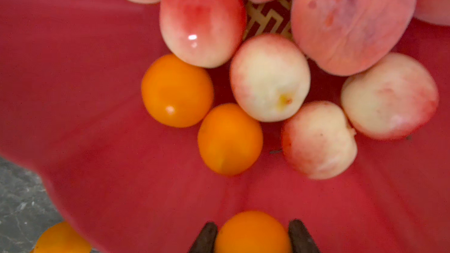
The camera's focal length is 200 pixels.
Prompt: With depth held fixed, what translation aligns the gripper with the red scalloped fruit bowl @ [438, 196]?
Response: 0.079 m to the right, 0.020 m up

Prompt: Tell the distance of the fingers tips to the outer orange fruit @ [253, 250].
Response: 0.022 m

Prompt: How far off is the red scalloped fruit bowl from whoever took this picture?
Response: 0.087 m

